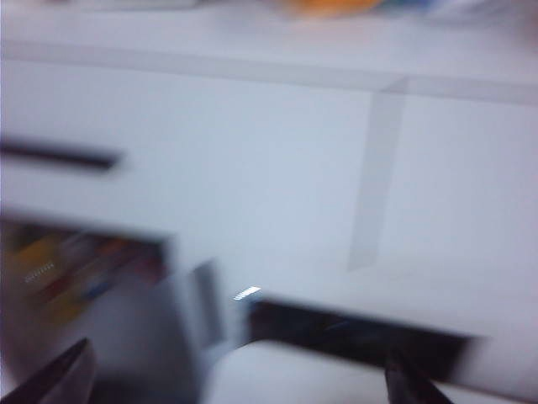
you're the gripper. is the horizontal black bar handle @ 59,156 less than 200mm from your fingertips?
no
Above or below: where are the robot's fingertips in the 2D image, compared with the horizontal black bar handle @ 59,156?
below
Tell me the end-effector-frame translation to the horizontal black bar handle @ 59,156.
left: 202mm, then down: 75mm, then forward: 269mm
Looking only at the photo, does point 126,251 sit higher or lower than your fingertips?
higher
